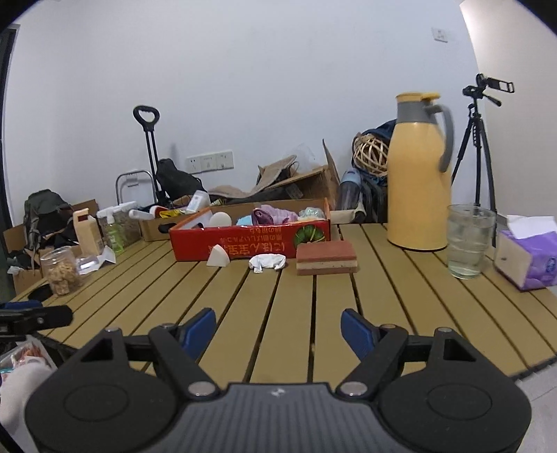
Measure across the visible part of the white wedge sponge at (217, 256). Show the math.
Actual size ≈ 4.1 cm
Endpoints: (217, 267), (219, 245)
Size in pixels = √((219 − 217)² + (267 − 245)²) = 22 px
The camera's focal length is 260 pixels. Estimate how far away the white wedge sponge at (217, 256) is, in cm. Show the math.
Depth = focal length × actual size ÷ size in pixels = 260 × 4.1 ÷ 22 = 48.5 cm
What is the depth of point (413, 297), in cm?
31.7
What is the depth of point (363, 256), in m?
0.459
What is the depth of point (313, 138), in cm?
111.6
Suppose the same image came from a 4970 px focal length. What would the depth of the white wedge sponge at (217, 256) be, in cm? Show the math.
Depth = focal length × actual size ÷ size in pixels = 4970 × 4.1 ÷ 22 = 926.2 cm
